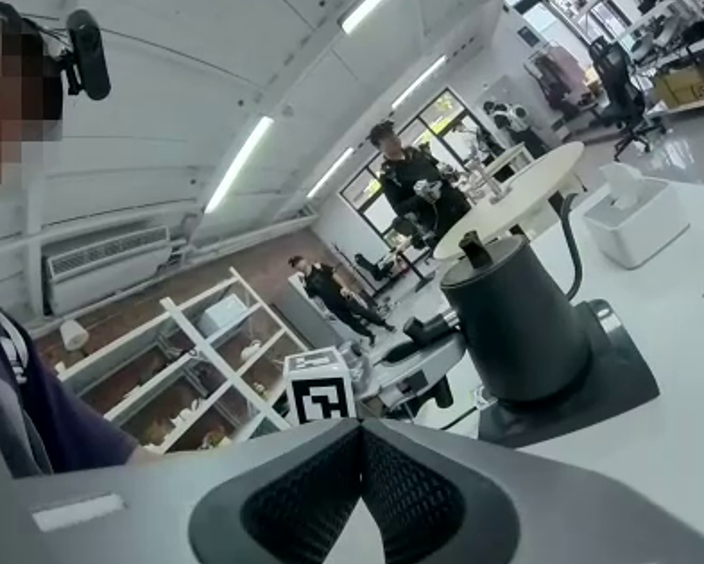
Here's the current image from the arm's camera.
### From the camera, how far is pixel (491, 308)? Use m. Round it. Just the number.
0.23

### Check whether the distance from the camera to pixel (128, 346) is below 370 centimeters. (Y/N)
Y.

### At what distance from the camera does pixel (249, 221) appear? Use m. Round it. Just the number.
4.62

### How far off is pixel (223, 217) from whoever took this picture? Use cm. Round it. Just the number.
376

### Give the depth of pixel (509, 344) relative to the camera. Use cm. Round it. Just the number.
23

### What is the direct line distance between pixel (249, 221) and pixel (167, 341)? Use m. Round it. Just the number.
2.68

